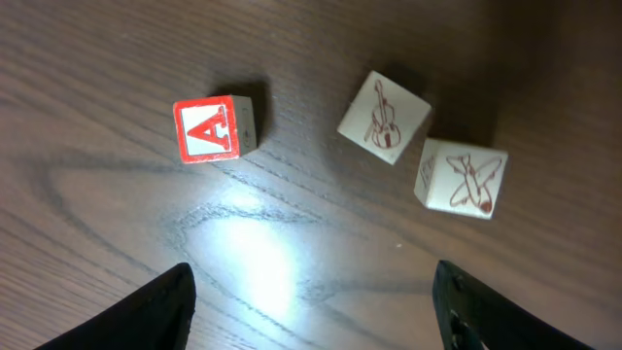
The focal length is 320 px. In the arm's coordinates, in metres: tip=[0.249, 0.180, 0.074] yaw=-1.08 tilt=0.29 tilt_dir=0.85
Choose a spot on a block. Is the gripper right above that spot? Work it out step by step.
Block: at (387, 112)
Spot straight below the gripper: (324, 212)
Error right in the image ≈ 0.028 m
Error up in the image ≈ 0.055 m
Image right, in the arm's axes = (cos(yaw), sin(yaw)) = (cos(-1.08), sin(-1.08)) = (0.471, -0.882)
Image up, in the arm's axes = (-sin(yaw), cos(yaw)) = (0.882, 0.471)
Move = error right × image right + error up × image up = 0.028 × (0.471, -0.882) + 0.055 × (0.882, 0.471) = (0.062, 0.001) m
New position = tip + move = (0.249, 0.180) + (0.062, 0.001) = (0.311, 0.181) m
Distance to move = √(0.062² + 0.001²) = 0.062 m
Lined up (within 0.02 m)? 0.062 ≥ 0.02, so no
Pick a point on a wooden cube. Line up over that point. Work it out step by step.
Wooden cube: at (215, 122)
Spot straight below the gripper: (324, 212)
Error right in the image ≈ -0.049 m
Error up in the image ≈ 0.050 m
Image right, in the arm's axes = (cos(yaw), sin(yaw)) = (cos(-1.08), sin(-1.08)) = (0.471, -0.882)
Image up, in the arm's axes = (-sin(yaw), cos(yaw)) = (0.882, 0.471)
Move = error right × image right + error up × image up = -0.049 × (0.471, -0.882) + 0.050 × (0.882, 0.471) = (0.021, 0.067) m
New position = tip + move = (0.249, 0.180) + (0.021, 0.067) = (0.270, 0.247) m
Distance to move = √(0.021² + 0.067²) = 0.070 m
Lined up to begin with (within 0.02 m)? 0.070 ≥ 0.02, so no
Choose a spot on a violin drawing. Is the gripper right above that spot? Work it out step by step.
Violin drawing: at (383, 130)
Spot straight below the gripper: (324, 212)
Error right in the image ≈ 0.027 m
Error up in the image ≈ 0.047 m
Image right, in the arm's axes = (cos(yaw), sin(yaw)) = (cos(-1.08), sin(-1.08)) = (0.471, -0.882)
Image up, in the arm's axes = (-sin(yaw), cos(yaw)) = (0.882, 0.471)
Move = error right × image right + error up × image up = 0.027 × (0.471, -0.882) + 0.047 × (0.882, 0.471) = (0.054, -0.002) m
New position = tip + move = (0.249, 0.180) + (0.054, -0.002) = (0.303, 0.178) m
Distance to move = √(0.054² + (-0.002)²) = 0.054 m
Lined up (within 0.02 m)? 0.054 ≥ 0.02, so no
